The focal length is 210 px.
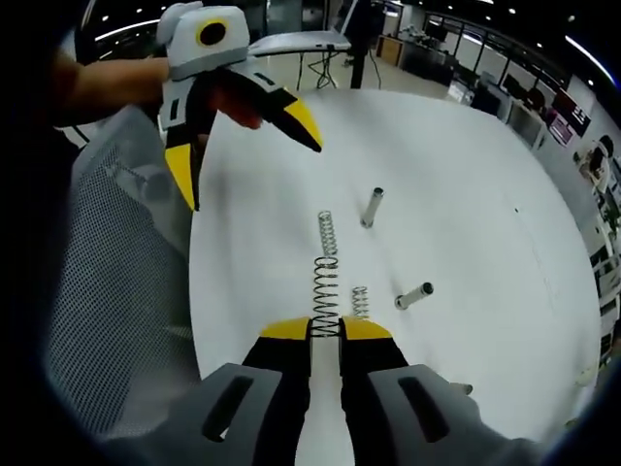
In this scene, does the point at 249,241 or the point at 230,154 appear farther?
the point at 230,154

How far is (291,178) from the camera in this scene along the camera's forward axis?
0.283 m

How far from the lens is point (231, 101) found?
16.8 cm

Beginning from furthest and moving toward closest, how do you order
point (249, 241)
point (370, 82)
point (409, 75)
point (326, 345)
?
point (409, 75) → point (370, 82) → point (249, 241) → point (326, 345)

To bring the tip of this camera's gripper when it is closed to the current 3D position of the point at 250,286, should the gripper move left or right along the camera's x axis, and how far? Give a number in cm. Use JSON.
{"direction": "left", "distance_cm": 7.4}

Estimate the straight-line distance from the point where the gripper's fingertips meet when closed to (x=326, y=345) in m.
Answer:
0.068

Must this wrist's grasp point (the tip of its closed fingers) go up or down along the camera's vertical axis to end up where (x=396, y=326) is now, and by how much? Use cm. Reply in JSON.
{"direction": "down", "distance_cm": 3.7}

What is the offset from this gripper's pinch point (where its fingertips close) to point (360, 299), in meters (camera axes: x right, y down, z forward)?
(0.039, 0.009, 0.073)

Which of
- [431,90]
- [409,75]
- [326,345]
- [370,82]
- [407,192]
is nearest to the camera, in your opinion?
[326,345]

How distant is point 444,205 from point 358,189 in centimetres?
14.0

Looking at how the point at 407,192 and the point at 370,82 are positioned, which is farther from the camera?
the point at 370,82

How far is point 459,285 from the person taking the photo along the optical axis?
207 mm

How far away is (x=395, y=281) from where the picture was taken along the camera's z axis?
0.691 ft

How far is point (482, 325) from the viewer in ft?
0.581

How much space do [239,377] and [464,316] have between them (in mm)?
248

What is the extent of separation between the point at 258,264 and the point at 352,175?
182 mm

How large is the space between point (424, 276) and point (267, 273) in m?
0.178

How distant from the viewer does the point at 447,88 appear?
10.527 feet

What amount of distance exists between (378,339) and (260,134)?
37.2cm

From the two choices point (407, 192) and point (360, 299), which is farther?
point (407, 192)

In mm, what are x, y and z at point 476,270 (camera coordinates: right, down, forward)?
(218, 55, 218)

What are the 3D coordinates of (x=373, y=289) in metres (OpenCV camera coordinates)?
(0.057, 0.063, 0.205)

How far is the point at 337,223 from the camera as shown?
0.247 meters

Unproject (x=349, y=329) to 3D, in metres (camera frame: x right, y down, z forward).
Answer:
(0.016, 0.050, 0.094)

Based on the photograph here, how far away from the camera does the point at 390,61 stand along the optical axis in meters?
3.600

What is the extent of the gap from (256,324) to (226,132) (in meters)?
0.356

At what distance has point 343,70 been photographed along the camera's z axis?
8.427 feet
